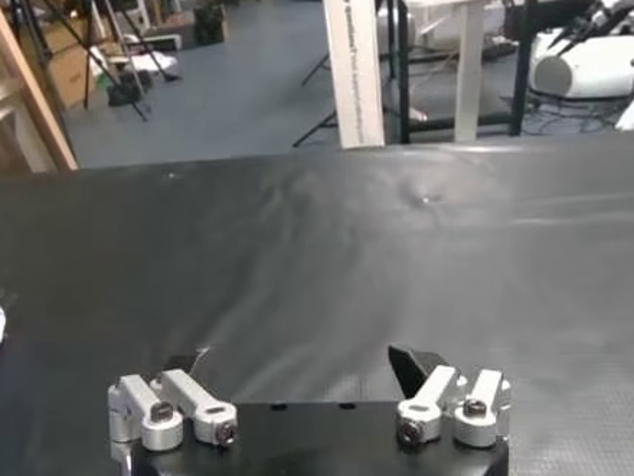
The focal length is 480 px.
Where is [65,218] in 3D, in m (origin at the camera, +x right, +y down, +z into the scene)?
(-0.271, -0.021, 0.490)

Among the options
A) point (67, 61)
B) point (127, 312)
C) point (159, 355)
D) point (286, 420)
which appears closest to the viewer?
point (286, 420)

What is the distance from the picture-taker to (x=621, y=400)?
25.9 cm

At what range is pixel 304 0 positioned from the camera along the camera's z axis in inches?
236.13

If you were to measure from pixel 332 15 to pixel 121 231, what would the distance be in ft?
2.761

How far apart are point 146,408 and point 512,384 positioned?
20.8 centimetres

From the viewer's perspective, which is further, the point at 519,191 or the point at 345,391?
the point at 519,191

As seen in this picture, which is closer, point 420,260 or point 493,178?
point 420,260

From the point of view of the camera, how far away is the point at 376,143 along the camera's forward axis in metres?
1.265

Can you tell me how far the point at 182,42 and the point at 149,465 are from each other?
17.921ft

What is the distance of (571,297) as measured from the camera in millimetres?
320

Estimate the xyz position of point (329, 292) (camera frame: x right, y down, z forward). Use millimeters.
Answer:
(8, 40, 350)

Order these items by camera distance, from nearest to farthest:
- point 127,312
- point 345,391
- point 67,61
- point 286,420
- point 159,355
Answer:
point 286,420 < point 345,391 < point 159,355 < point 127,312 < point 67,61

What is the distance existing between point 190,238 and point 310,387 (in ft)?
0.670

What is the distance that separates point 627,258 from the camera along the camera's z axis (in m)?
0.345

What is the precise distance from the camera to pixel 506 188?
0.433 m

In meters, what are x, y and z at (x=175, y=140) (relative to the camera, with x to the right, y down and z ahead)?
(-0.864, -0.589, 2.826)

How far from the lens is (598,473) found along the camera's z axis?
0.751ft

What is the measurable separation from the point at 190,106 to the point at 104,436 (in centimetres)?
328.7

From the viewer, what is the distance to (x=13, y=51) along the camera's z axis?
997 mm

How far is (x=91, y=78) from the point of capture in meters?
3.906

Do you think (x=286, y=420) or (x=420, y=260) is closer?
(x=286, y=420)

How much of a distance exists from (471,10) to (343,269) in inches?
43.53
